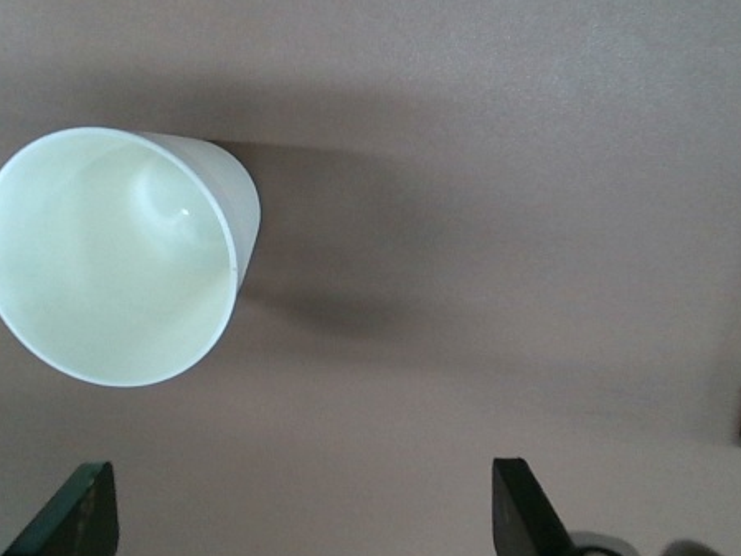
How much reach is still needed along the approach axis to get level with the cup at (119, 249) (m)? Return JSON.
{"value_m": 0.081}

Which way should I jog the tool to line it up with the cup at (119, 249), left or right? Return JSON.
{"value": "left"}

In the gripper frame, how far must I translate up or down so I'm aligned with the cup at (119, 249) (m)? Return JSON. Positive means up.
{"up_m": 0.046}

